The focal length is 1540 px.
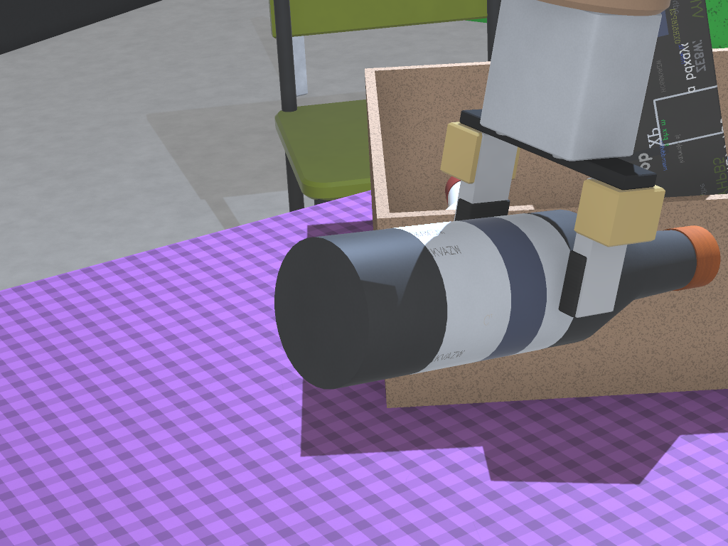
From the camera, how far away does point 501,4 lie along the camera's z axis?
2.097 ft

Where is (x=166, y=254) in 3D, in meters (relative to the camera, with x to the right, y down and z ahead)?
(-0.146, -0.013, 1.136)

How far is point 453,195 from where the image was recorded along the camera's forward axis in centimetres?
109.8

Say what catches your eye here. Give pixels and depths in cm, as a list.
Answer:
- bottle [455,293]: 60.5 cm

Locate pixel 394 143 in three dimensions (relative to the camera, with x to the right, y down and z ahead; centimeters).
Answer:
(2.3, -9.7, 114.6)

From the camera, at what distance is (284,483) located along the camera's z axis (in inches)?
32.75

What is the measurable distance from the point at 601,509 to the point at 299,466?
0.168m

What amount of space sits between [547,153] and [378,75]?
49.6 centimetres

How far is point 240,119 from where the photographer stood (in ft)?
13.840

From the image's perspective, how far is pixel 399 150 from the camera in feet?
3.767

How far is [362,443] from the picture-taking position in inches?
34.10

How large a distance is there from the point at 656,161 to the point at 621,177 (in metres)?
0.275

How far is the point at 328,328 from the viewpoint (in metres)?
0.597

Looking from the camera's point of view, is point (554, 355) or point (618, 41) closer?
point (618, 41)

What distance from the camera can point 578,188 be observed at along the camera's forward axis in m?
1.164

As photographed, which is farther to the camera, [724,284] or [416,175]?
[416,175]

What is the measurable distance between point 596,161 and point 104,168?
11.041 feet

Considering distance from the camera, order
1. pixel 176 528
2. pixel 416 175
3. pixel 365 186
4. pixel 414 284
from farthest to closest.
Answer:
pixel 365 186
pixel 416 175
pixel 176 528
pixel 414 284
